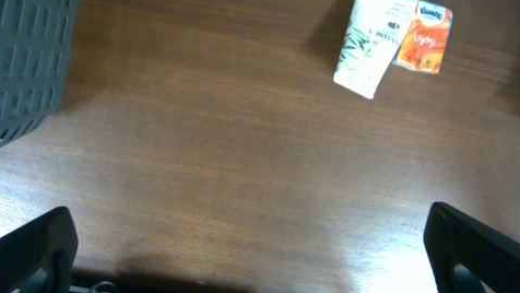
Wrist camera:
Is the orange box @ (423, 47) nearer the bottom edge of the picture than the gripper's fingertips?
No.
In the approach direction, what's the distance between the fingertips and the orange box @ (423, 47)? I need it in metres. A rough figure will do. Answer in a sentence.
In the pointing direction, the distance still to close between the jaws and the orange box @ (423, 47) is 0.31 m.
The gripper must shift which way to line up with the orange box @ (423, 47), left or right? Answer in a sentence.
Relative to the gripper, the orange box @ (423, 47) is on the right.
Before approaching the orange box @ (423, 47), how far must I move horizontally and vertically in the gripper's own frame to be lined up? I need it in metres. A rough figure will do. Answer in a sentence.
In the tool frame, pointing the fingers straight at the orange box @ (423, 47) calls for a shift of 0.19 m right and 0.05 m down.
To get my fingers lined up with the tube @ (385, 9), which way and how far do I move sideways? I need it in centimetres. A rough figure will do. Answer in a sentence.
The side offset from the fingertips to the tube @ (385, 9) works out to 14 cm right.
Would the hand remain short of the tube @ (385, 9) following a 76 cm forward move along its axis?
no
